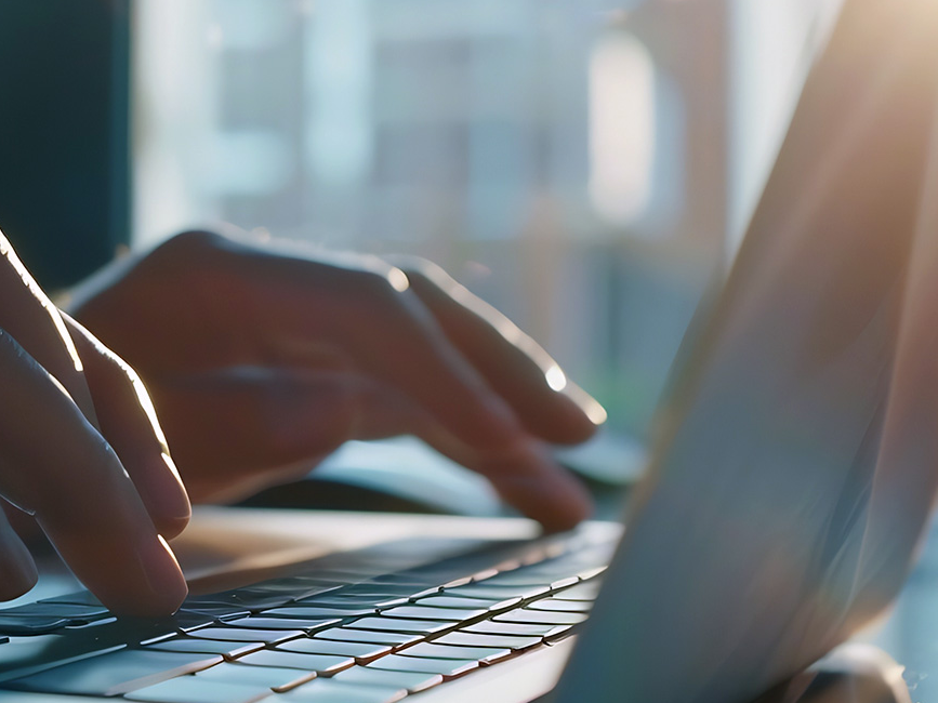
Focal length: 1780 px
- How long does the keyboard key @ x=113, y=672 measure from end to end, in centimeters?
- Somewhere around 2.6 centimeters.
